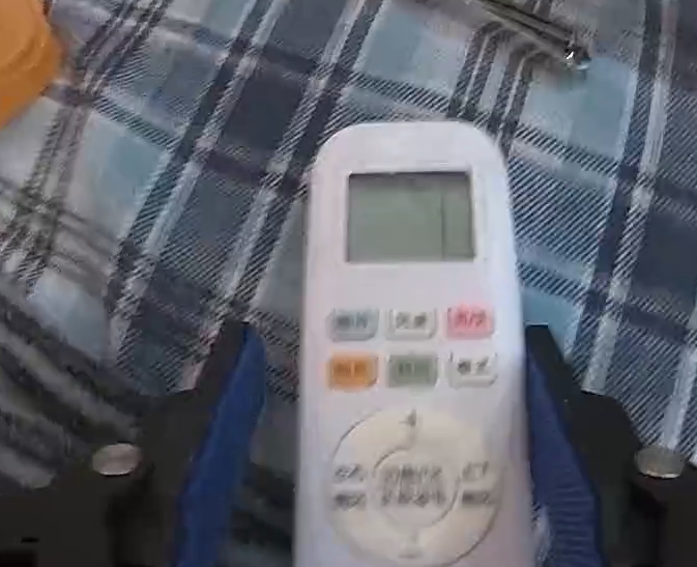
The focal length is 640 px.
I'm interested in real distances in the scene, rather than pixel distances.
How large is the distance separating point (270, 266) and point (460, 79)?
0.208ft

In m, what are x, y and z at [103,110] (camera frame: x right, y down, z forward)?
(-0.066, -0.044, 0.157)

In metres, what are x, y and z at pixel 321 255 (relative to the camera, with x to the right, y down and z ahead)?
(-0.005, -0.005, 0.121)

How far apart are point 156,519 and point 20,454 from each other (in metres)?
0.058

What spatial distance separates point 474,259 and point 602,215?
0.039m

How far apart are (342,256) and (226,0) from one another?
8.9cm

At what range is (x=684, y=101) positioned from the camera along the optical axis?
13.7 cm

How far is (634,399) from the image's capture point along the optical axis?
0.125m

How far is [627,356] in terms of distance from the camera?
0.418 feet

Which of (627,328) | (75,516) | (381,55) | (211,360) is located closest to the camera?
(75,516)

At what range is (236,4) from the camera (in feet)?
0.525

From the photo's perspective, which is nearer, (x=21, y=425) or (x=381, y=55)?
(x=21, y=425)

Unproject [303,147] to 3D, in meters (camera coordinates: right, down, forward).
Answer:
(-0.011, -0.032, 0.148)

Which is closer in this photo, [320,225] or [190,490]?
[190,490]

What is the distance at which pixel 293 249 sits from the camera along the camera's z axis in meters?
0.142

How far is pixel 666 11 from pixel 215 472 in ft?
0.484

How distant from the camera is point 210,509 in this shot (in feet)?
0.278

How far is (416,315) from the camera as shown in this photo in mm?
114

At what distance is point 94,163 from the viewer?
0.503ft

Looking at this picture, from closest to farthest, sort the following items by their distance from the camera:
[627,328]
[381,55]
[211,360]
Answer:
[211,360], [627,328], [381,55]

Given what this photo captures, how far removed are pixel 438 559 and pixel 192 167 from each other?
0.342 feet

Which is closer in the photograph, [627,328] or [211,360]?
[211,360]

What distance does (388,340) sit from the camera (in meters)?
0.113
